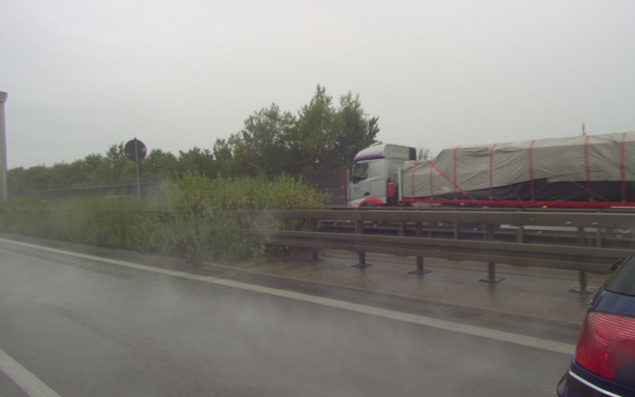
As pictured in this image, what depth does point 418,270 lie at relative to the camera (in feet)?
29.1

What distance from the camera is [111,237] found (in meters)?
14.8

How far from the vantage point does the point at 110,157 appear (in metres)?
79.5

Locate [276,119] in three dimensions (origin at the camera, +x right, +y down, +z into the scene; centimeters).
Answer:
(-384, -727, 4500)

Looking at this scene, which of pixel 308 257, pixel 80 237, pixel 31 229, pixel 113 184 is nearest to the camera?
pixel 308 257

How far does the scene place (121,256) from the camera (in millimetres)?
13834

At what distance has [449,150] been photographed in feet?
62.8

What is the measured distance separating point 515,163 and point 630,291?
1459 cm

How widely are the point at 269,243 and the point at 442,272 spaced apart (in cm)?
369

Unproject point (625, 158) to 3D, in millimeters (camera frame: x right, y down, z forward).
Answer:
(8700, -1078, 12700)

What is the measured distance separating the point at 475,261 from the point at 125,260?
32.5 feet

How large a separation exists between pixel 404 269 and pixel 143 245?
7828 millimetres

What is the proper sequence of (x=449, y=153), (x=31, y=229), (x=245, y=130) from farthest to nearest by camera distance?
(x=245, y=130), (x=31, y=229), (x=449, y=153)

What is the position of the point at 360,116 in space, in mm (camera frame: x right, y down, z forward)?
(4146, -7640, 44931)

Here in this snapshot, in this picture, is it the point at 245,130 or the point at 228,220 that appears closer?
the point at 228,220

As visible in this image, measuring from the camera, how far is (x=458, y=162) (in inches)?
670

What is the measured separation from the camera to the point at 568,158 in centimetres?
1397

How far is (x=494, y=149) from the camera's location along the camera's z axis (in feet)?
52.0

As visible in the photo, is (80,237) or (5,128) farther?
(5,128)

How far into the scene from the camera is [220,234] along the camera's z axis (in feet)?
36.7

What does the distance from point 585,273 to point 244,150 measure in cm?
5141

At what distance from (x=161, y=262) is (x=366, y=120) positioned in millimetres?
35250

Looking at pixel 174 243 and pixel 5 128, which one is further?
pixel 5 128
